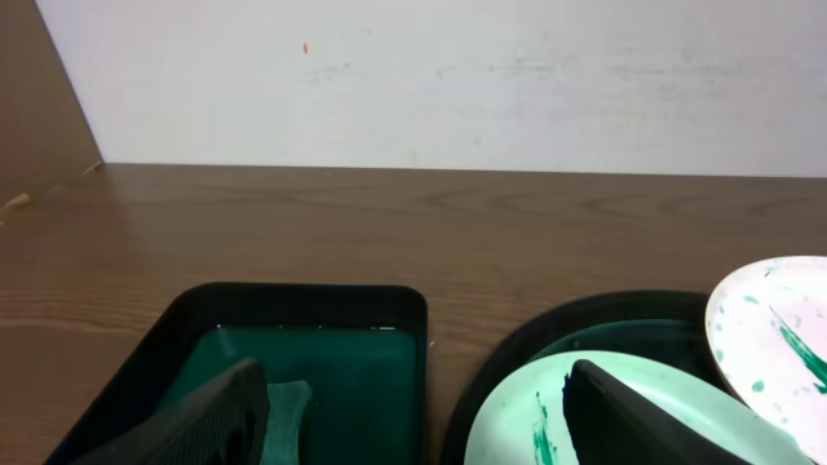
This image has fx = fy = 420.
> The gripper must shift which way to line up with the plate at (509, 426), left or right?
right
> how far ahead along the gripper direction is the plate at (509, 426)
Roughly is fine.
106 millimetres
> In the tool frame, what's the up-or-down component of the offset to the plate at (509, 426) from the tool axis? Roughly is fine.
146 millimetres down
